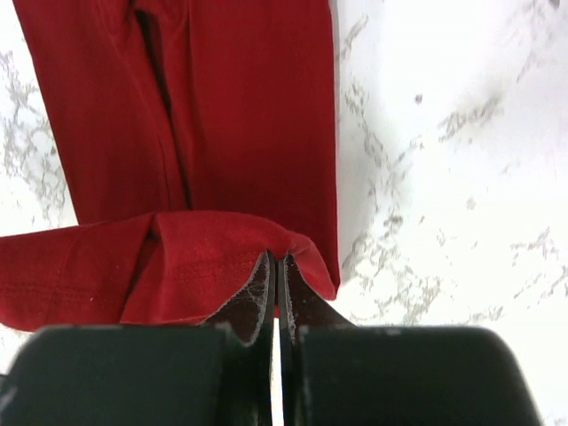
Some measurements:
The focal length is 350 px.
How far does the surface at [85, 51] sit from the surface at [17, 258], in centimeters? 15.4 cm.
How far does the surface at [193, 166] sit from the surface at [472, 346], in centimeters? 24.5 cm.
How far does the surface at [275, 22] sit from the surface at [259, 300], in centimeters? 18.6 cm.
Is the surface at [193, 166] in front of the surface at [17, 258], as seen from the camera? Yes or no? No.
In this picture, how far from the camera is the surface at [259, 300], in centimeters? 9.3 cm.
